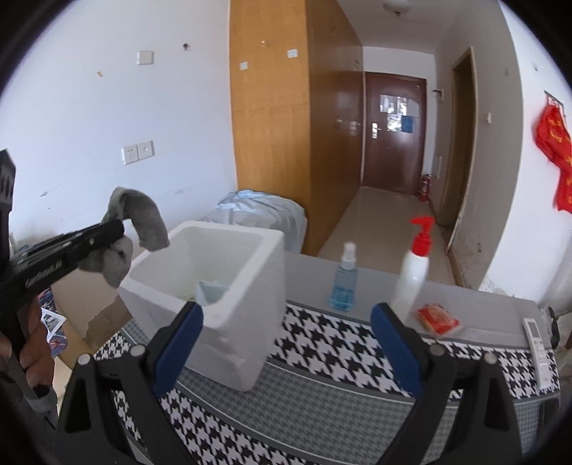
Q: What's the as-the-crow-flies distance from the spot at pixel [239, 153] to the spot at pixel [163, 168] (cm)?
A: 62
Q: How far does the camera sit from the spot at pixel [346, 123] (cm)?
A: 200
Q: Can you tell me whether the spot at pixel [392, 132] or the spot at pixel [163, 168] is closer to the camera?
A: spot at pixel [163, 168]
